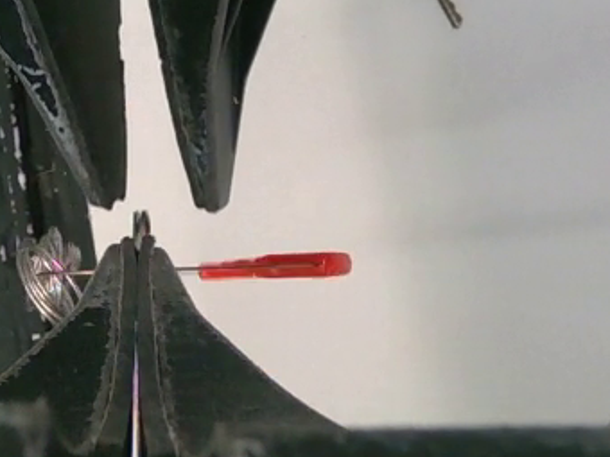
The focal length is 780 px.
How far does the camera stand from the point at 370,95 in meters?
0.503

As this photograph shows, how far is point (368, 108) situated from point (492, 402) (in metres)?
0.193

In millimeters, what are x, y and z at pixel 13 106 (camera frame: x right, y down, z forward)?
(-178, -74, 448)

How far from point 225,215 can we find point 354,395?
0.132 m

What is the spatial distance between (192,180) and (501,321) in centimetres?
38.7

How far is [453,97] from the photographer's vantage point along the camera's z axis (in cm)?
51.4

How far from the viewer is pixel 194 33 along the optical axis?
0.414ft

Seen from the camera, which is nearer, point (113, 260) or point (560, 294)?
point (113, 260)

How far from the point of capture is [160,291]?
0.113 meters

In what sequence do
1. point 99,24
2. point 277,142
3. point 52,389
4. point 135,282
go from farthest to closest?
point 277,142 → point 99,24 → point 135,282 → point 52,389

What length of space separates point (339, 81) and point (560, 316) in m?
0.197

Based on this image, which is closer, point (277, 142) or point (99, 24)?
point (99, 24)

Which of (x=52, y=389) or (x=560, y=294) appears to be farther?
(x=560, y=294)

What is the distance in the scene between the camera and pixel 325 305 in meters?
0.489

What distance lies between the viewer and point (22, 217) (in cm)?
44.6

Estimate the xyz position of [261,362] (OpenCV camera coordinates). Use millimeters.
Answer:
(-29, 81, 479)

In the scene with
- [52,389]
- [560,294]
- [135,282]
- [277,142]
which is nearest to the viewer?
[52,389]

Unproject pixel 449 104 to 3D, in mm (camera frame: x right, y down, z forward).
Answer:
(88, -79, 514)

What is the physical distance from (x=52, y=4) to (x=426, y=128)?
400mm

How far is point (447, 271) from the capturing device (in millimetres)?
506

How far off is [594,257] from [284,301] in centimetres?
19.6

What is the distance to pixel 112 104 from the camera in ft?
0.519

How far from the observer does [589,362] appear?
522 mm
